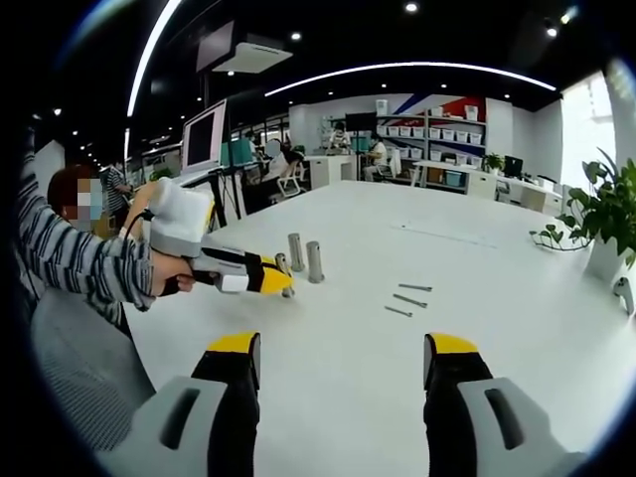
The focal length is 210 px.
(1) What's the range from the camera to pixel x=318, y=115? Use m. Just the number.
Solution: 5.452
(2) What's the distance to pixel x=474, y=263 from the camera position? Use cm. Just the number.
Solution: 34.2
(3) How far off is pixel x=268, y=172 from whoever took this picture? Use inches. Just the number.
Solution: 93.6
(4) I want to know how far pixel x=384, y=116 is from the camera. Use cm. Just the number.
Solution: 466.7
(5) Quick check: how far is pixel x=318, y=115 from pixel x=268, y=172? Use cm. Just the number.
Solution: 426.6
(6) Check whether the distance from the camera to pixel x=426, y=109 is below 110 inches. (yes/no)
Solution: no
